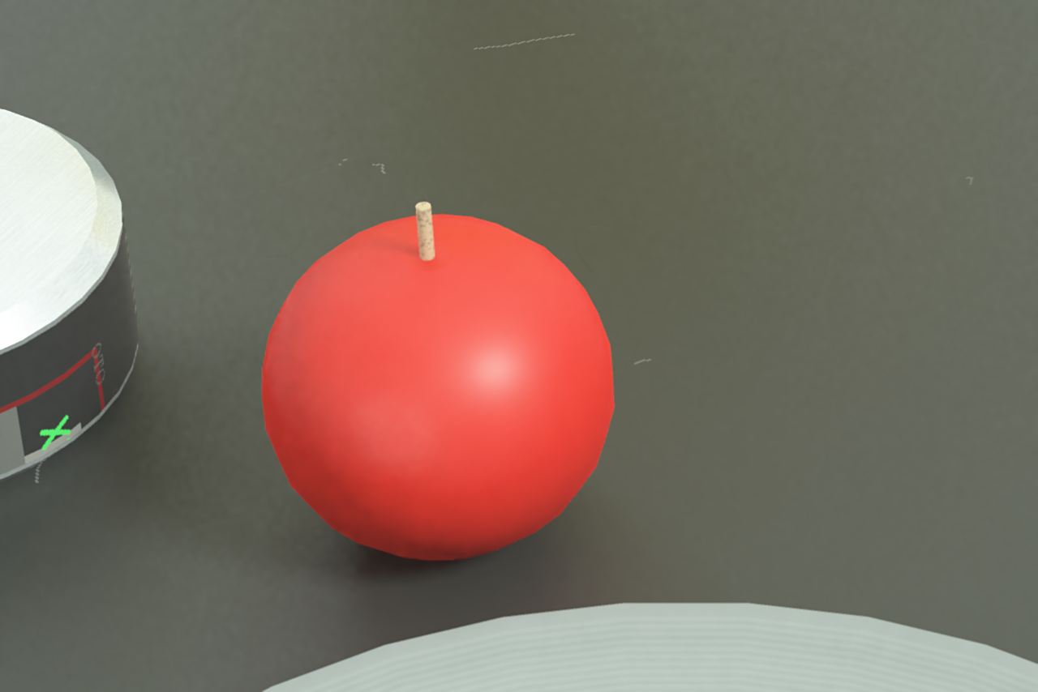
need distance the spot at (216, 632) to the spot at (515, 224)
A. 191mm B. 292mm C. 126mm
C.
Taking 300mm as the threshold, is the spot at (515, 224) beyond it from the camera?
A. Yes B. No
A.
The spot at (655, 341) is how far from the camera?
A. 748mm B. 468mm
A.
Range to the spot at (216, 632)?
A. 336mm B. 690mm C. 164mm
B.
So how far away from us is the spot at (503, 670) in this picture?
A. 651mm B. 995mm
A.
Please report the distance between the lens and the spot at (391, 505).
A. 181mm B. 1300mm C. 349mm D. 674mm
D.
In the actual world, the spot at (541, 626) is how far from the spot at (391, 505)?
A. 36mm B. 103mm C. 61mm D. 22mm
A.
